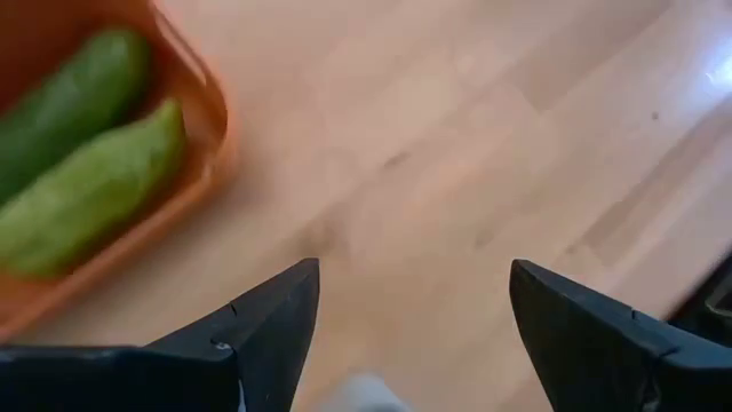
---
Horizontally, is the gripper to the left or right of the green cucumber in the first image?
right
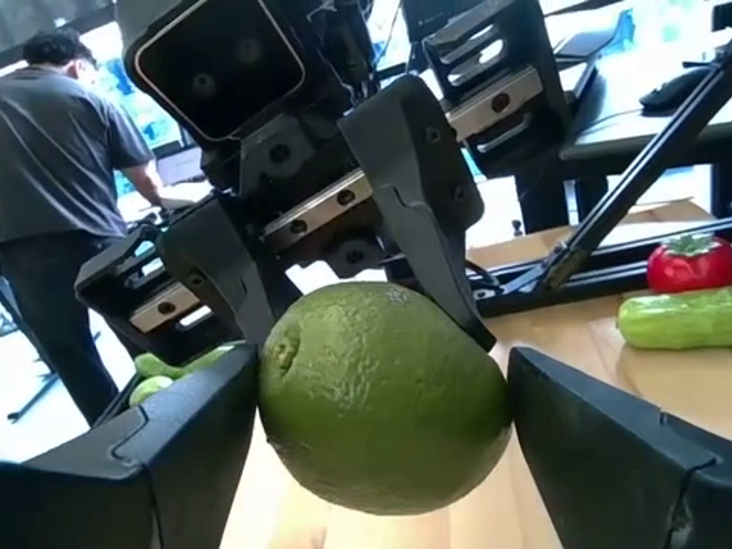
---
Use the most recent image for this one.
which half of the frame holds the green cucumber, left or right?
right
